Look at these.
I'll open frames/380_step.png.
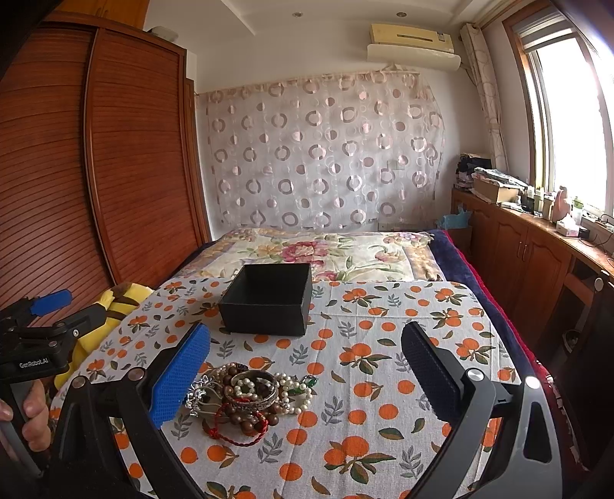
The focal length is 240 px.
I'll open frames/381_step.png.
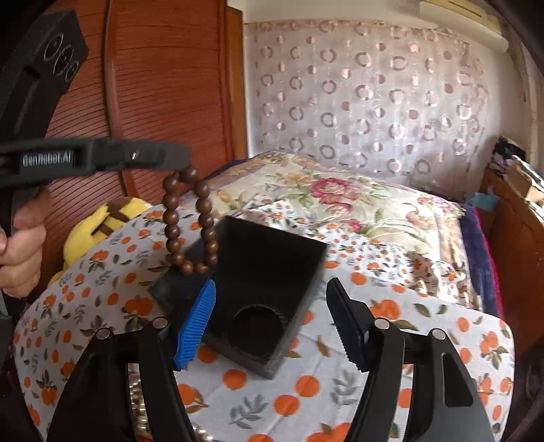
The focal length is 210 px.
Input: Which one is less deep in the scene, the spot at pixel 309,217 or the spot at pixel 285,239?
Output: the spot at pixel 285,239
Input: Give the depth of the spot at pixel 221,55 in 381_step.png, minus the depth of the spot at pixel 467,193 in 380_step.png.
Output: -76.7 cm
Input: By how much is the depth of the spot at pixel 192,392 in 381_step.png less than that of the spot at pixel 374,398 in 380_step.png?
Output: 9.3 cm
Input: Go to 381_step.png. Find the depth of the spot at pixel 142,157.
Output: approx. 9.9 cm
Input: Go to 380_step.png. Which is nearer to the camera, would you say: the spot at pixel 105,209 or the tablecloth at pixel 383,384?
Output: the tablecloth at pixel 383,384
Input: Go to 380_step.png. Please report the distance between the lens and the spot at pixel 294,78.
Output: approx. 172.4 cm
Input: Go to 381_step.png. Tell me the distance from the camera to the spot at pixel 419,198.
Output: approx. 93.0 cm
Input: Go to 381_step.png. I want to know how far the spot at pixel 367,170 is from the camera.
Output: approx. 179.0 cm
